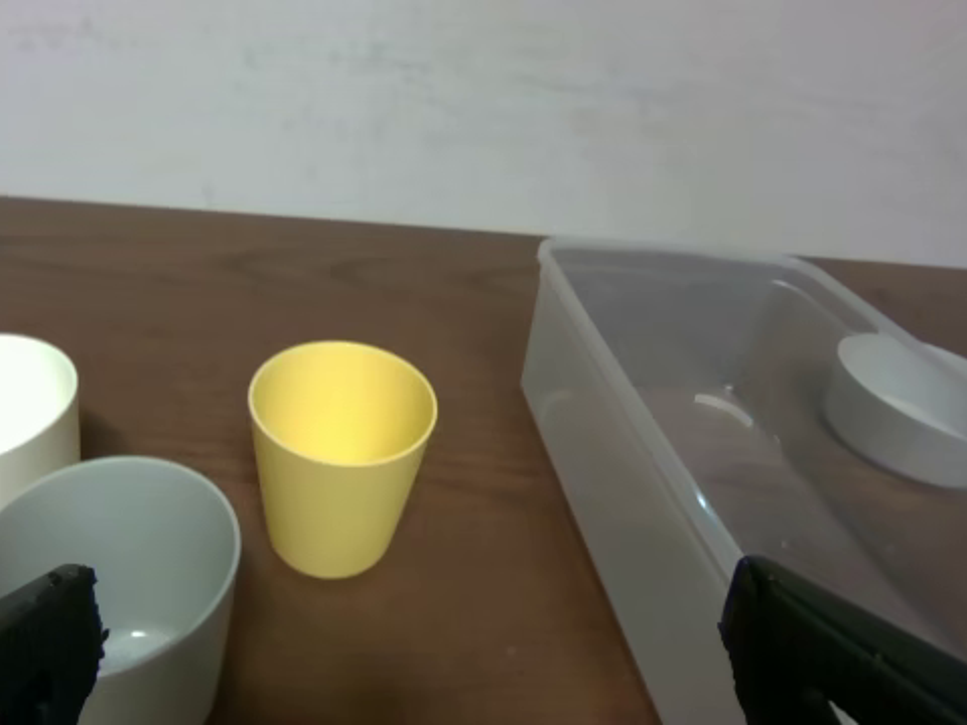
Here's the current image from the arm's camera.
What's the forward offset of the yellow cup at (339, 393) from the fingertips along the tool axis? (in cm)
19.2
Relative to where the hand is now, is the yellow cup left or right?
left
Gripper needs to go left or right to reach the container at (683, 353)?
right
the depth at the container at (683, 353)? (in cm)
42.8
